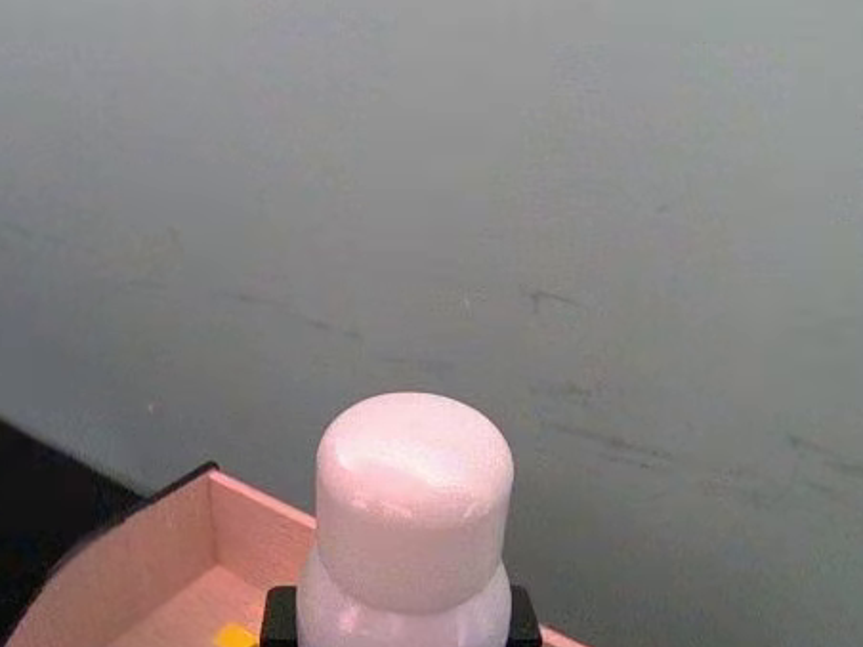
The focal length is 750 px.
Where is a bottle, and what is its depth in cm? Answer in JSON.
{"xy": [401, 617], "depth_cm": 12.7}
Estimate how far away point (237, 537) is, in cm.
35.1
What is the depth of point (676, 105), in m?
0.259
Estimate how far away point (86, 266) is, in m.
0.507
